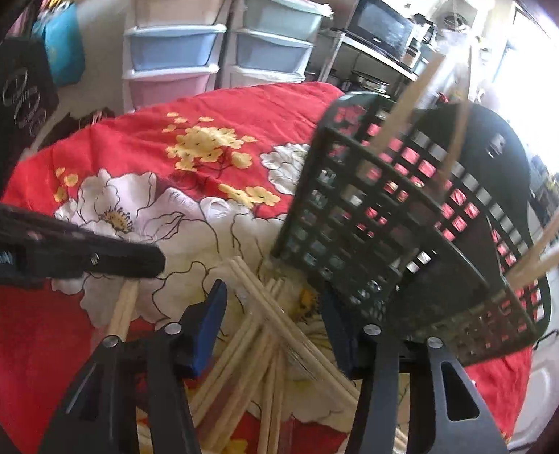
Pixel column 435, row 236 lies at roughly 3.0 in from the camera.
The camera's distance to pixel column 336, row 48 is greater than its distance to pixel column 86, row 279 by 21.8 in.
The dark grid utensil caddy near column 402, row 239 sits 3.5 in from the camera.
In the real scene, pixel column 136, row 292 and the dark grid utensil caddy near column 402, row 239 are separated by 5.3 in, point to point.
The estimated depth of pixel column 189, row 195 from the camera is 6.7 in.
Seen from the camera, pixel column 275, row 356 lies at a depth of 4.5 in.
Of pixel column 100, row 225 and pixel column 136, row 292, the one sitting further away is pixel column 100, row 225.
